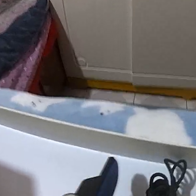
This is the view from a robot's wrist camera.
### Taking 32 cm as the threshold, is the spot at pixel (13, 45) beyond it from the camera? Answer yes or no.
Yes

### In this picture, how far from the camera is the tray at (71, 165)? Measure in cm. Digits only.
15.9

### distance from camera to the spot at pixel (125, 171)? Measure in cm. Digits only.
14.8

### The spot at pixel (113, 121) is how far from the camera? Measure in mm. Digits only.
182

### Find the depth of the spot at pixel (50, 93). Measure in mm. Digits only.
1068

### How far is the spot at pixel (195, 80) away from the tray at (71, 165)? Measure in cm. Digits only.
96.1

